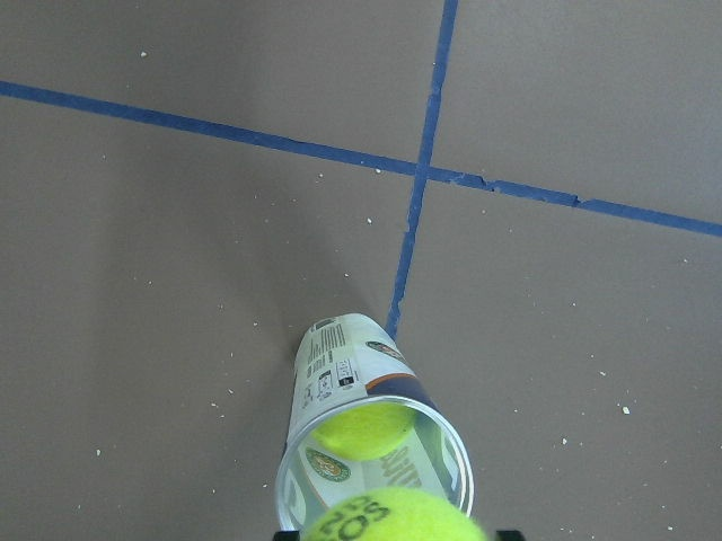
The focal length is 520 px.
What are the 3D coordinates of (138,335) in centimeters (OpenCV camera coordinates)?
(-16.8, 4.7, 39.4)

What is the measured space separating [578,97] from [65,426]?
0.466 m

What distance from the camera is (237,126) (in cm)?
38.5

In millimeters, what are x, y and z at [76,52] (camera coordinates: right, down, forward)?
(-202, -157, 371)

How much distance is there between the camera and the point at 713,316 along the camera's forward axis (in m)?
0.433

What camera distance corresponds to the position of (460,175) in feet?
1.321

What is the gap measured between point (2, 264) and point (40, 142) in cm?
9.3

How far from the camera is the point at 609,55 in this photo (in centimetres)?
40.3

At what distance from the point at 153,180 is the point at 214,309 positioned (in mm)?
105

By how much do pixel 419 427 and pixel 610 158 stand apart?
0.883 feet

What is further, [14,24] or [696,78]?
[696,78]

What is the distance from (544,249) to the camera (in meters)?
0.415

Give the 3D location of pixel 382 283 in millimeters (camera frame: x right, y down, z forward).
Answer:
(17, 8, 406)

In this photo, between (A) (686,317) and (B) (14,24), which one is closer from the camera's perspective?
(B) (14,24)

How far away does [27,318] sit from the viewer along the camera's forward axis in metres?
0.386

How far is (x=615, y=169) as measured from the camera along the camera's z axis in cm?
41.2

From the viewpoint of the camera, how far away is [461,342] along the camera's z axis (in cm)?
41.7

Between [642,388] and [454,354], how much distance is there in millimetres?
164

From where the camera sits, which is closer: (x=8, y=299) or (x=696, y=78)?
(x=8, y=299)

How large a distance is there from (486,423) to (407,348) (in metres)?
0.091

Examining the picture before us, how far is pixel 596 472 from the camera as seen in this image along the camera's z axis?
17.31 inches
